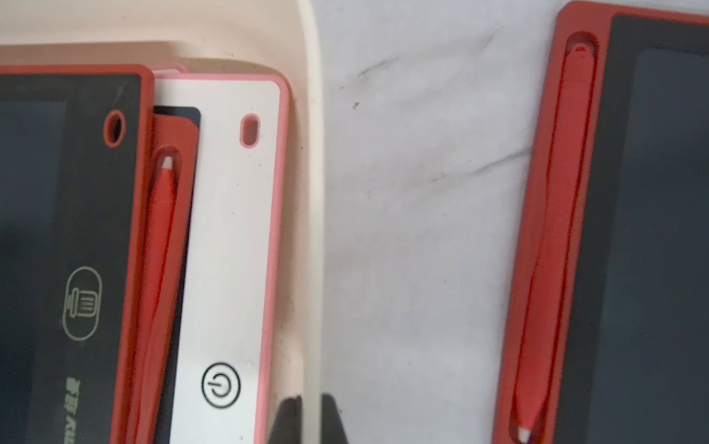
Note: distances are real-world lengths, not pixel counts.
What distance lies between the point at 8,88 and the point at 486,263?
16.5cm

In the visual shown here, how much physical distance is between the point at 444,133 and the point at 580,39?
52mm

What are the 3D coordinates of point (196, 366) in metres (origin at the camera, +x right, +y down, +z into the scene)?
(-0.048, 0.040, 0.121)

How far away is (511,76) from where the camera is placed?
141 millimetres

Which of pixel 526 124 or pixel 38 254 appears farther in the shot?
pixel 526 124

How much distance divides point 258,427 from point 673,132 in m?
0.152

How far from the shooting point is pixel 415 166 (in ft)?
0.462

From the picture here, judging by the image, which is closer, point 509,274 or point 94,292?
point 94,292

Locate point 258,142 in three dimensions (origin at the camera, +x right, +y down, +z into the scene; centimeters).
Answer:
(-3.1, -2.4, 12.5)

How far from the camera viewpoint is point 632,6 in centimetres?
13.9

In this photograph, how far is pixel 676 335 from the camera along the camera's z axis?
0.133 metres

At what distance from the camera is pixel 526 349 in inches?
5.28

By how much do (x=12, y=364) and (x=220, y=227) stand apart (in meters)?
0.074

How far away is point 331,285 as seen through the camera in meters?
0.140

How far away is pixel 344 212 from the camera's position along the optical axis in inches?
5.54

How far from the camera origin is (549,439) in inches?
5.24

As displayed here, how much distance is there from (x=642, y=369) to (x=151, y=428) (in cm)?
14.6

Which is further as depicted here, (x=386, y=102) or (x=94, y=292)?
(x=386, y=102)

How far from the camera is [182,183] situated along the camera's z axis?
0.121m

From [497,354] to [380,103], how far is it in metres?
0.086

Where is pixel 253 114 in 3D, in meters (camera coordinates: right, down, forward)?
(-0.033, -0.033, 0.125)
